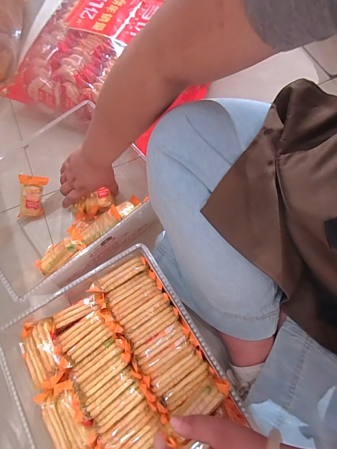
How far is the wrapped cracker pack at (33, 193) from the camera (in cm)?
54.6
